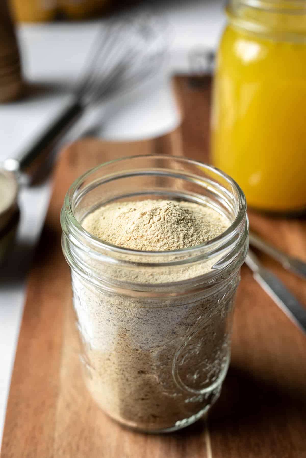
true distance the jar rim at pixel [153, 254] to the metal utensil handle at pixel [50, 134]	0.29 meters.
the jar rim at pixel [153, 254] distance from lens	0.26 meters.
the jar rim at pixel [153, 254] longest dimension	0.07 meters.
